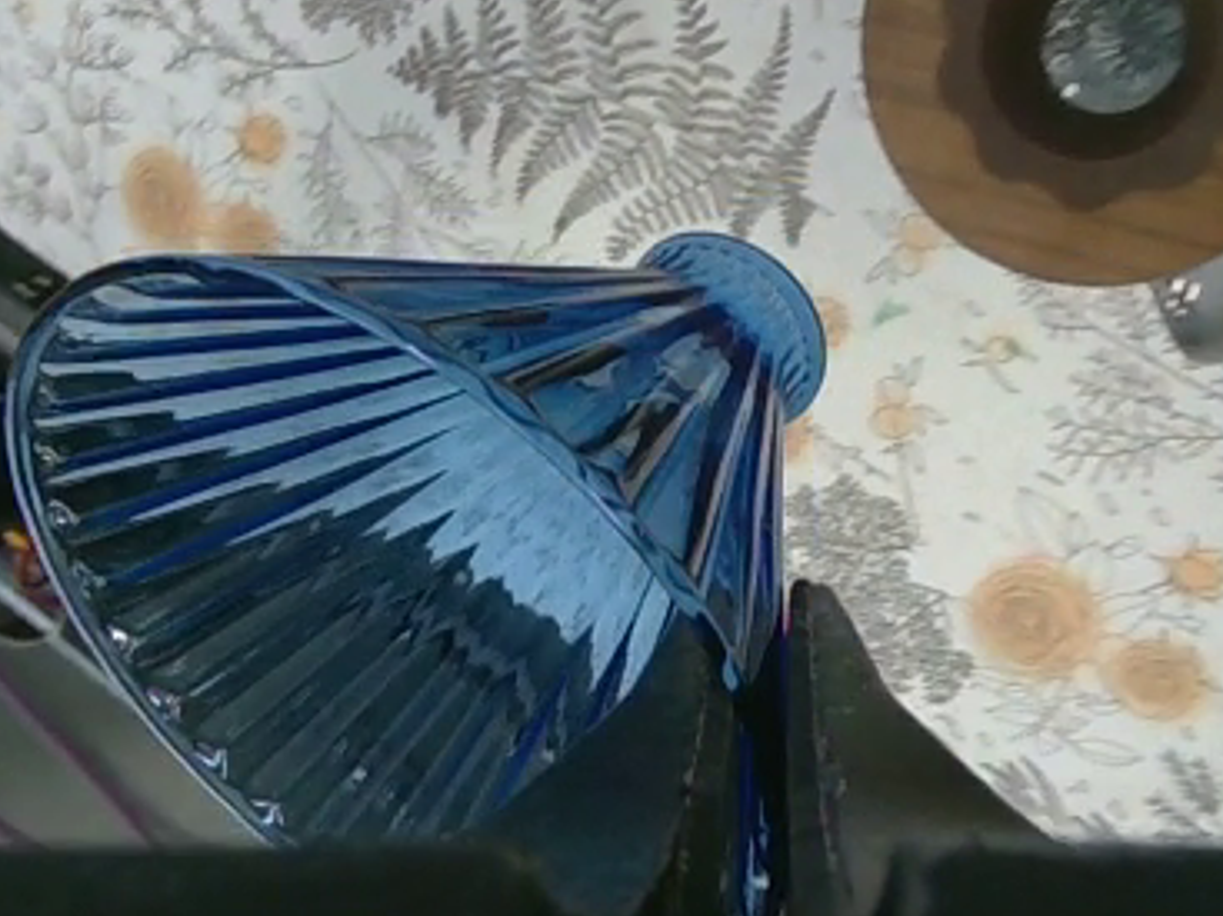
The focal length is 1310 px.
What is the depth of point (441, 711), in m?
0.170
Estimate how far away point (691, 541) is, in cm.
12.4
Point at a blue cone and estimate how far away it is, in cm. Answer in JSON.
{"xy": [378, 521], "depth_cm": 16.9}
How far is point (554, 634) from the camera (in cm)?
17.5
